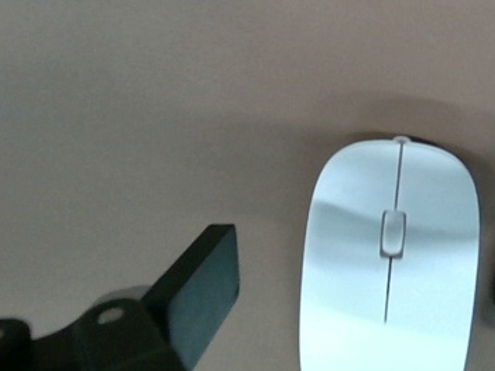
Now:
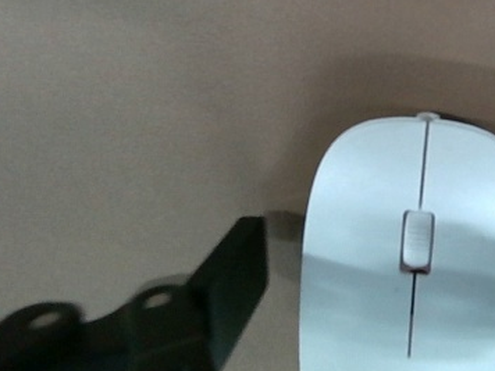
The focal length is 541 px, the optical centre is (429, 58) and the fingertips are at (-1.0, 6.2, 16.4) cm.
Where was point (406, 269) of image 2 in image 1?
[384, 255]
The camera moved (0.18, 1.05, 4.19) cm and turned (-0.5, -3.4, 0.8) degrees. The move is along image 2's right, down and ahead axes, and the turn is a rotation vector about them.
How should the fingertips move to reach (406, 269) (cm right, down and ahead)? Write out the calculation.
In image 1: (384, 255)
Lens distortion: small
With the camera's turn undone = (384, 255) rotated by (0.5, 3.4, -0.8) degrees = (419, 249)
Disparity in y = 249 - 269 = -20 px
Pixels from centre = 249 - 58 = 191 px
Depth = (focal length * move down - pixels from centre * move ahead) / disparity = (541 * 1.05 - 191 * 4.19) / (-20) = (568.05 - 800.29) / (-20) = -232.24 / (-20) = 11.6 cm
Right of the camera = (x - centre x) * depth / focal length = (406 - 429) * 11.6 / 541 = -0.5 cm
Down from the camera = (y - centre y) * depth / focal length = (269 - 58) * 11.6 / 541 = 4.5 cm
From the fingertips = (right, down, depth) - fingertips = (-0.5, 4.5, 11.6) - (-1.0, 6.2, 16.4) = (0.5, -1.7, -4.8) cm
Between the fingers? no
